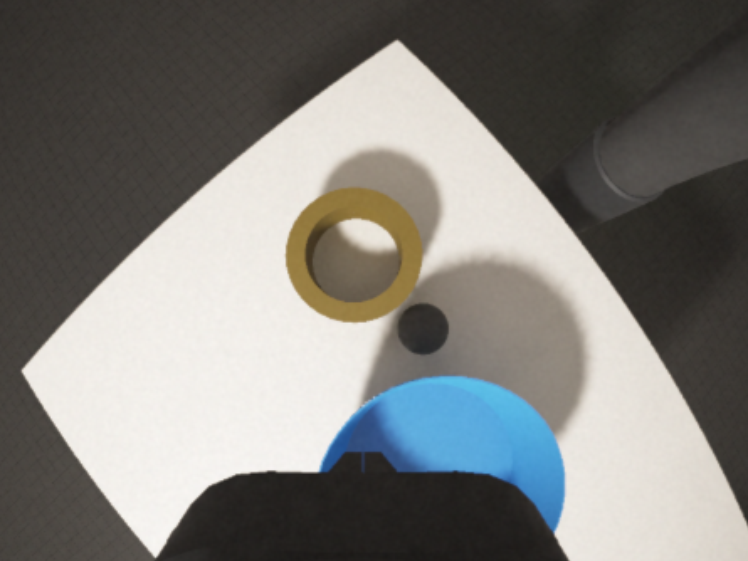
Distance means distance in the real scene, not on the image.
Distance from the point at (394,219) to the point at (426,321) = 0.08 metres
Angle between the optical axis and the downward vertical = 5°
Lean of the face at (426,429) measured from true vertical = 90°
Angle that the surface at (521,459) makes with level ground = 78°
